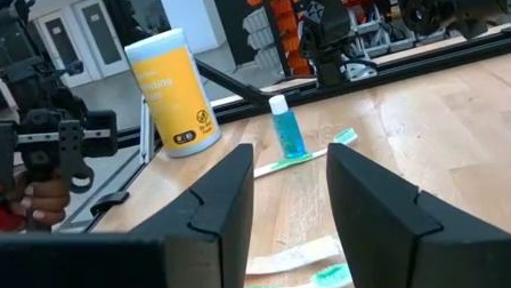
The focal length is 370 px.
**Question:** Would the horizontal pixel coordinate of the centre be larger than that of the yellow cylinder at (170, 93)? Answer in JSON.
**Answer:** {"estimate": "yes"}

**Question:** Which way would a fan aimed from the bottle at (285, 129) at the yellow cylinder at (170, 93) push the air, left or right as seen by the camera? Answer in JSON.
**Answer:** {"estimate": "left"}

